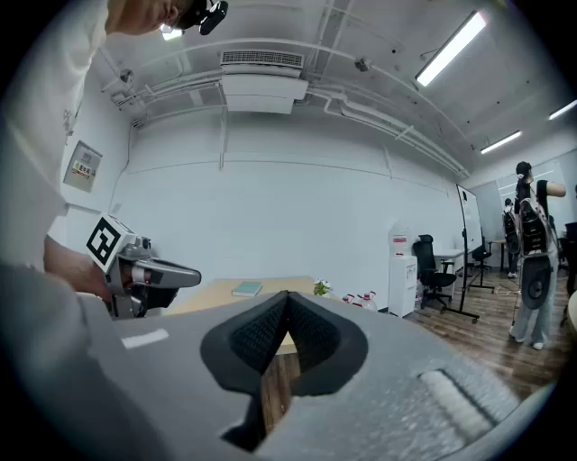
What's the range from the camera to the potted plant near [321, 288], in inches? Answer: 28.0in.
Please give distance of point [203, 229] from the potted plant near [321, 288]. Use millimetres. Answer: 1335mm.
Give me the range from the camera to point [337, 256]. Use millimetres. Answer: 1524mm.
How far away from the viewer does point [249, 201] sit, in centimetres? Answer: 146.1cm.
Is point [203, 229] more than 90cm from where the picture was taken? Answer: Yes.
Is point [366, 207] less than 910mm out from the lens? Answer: No.
